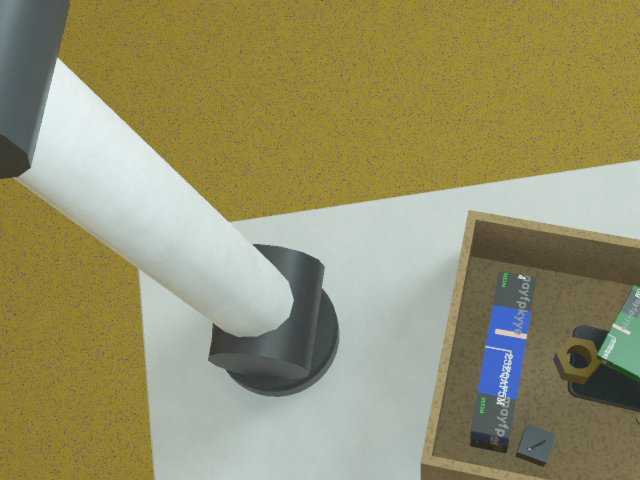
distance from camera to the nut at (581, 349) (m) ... 1.1
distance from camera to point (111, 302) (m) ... 2.1
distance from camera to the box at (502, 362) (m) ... 1.1
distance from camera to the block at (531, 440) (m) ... 1.1
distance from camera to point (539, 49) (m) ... 2.1
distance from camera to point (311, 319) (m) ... 1.1
